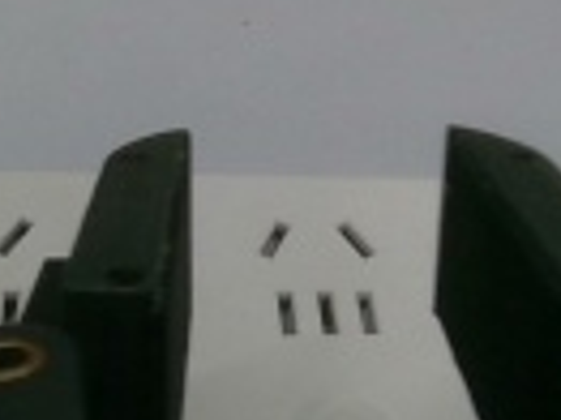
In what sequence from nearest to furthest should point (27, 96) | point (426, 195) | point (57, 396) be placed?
point (57, 396)
point (426, 195)
point (27, 96)

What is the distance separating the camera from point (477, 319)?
94 mm

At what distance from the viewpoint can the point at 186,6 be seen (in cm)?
23.7

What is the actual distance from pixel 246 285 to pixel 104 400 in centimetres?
7.2

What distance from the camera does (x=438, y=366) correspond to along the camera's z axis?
0.143 metres

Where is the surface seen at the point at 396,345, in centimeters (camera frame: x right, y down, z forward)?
(1.7, 2.0, 14.4)

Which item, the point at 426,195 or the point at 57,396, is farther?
the point at 426,195

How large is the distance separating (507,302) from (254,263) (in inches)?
2.69

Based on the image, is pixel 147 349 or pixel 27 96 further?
pixel 27 96

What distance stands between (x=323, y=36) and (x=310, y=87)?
0.066 feet

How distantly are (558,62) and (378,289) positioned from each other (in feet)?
0.395

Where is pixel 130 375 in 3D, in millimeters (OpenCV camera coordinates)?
(-12, 13, 75)

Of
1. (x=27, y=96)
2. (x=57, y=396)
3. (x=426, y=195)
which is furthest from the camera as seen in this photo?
(x=27, y=96)

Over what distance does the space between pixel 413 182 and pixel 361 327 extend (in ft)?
0.108

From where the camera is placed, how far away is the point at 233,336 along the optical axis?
0.141 meters

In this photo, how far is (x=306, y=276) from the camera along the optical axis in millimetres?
150

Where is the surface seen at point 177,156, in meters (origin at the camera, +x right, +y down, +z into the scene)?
(-0.011, -0.006, 0.096)

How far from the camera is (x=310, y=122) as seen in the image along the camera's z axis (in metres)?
0.217

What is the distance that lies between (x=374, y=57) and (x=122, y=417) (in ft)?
0.561

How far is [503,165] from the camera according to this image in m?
0.094

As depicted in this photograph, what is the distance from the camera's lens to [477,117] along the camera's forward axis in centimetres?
22.6

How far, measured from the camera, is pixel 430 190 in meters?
0.166
